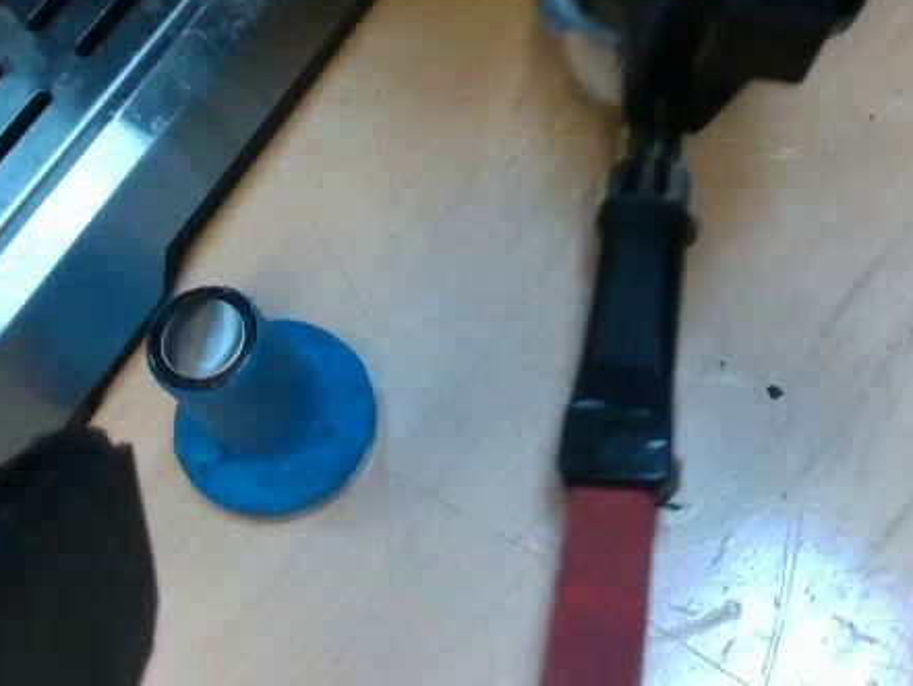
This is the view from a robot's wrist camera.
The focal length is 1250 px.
the blue tamper span across ... 0.048 metres
the blue tamper range from camera ... 0.289 metres
